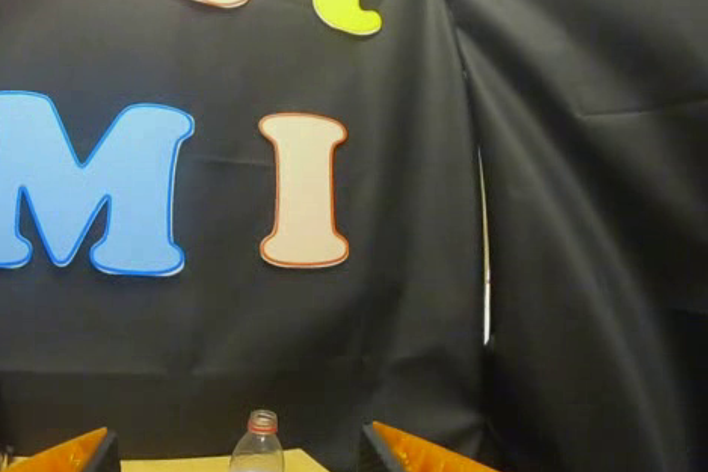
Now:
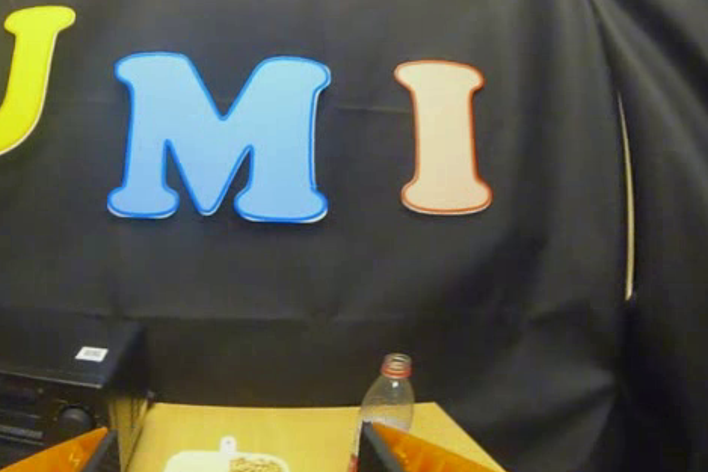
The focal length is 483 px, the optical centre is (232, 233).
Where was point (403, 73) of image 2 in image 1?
[268, 125]
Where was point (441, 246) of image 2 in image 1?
[298, 299]
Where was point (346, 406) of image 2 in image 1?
[213, 456]
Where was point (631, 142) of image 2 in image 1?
[492, 192]
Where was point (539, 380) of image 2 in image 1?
[403, 422]
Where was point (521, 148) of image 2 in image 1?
[381, 201]
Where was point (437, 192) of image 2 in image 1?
[295, 245]
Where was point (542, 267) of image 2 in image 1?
[400, 314]
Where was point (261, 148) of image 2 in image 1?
[119, 198]
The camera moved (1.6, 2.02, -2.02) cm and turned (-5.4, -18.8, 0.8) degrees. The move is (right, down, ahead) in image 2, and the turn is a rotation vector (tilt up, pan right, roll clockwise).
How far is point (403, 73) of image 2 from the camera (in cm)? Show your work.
In image 1: (268, 125)
Lens distortion: too large to triangulate
Estimated depth ~ 69.7 cm
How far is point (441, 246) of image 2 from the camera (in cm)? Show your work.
In image 1: (298, 299)
Lens distortion: too large to triangulate
Estimated depth ~ 70.6 cm
